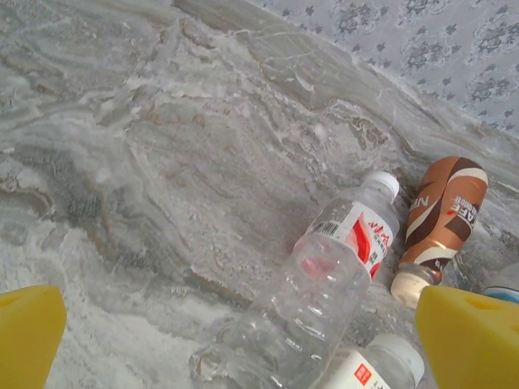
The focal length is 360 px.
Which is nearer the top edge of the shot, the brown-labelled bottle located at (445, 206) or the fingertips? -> The brown-labelled bottle located at (445, 206).
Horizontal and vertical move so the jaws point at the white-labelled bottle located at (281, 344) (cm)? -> Right by 2.6 centimetres, down by 11.5 centimetres.
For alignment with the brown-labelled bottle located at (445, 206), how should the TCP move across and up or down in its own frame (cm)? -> Right by 19.7 centimetres, down by 10.2 centimetres.
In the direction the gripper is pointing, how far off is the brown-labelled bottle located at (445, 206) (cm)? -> ~22.2 centimetres.
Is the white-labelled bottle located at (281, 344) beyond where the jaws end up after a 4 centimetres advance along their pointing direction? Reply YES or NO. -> YES.
